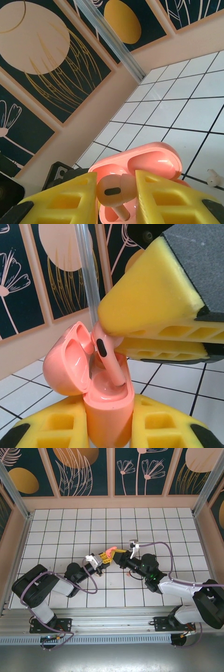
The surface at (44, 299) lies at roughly 64.3 centimetres from the camera.
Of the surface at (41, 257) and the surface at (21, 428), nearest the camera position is the surface at (21, 428).
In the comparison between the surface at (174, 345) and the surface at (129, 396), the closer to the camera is the surface at (129, 396).
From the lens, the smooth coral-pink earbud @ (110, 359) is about 7.8 centimetres away.
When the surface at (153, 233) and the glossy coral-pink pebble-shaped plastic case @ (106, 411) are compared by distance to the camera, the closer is the glossy coral-pink pebble-shaped plastic case @ (106, 411).
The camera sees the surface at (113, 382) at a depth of 7.9 centimetres.
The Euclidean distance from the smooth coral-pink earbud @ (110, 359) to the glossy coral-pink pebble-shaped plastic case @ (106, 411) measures 2.1 centimetres.
